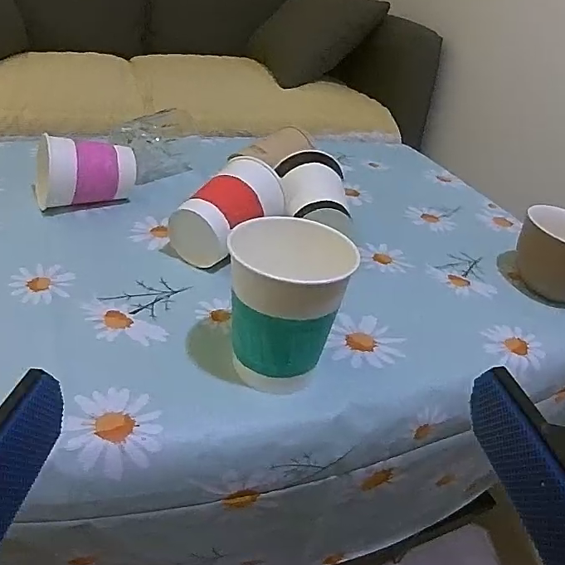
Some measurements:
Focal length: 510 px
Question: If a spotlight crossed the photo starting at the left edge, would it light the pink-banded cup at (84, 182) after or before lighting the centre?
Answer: Before

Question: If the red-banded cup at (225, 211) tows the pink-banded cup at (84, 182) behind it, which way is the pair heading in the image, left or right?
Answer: Right

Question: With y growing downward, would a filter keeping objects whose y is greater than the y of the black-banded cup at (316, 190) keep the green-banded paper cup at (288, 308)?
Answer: Yes

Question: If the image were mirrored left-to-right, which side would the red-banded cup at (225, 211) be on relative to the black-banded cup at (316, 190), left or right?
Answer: Right

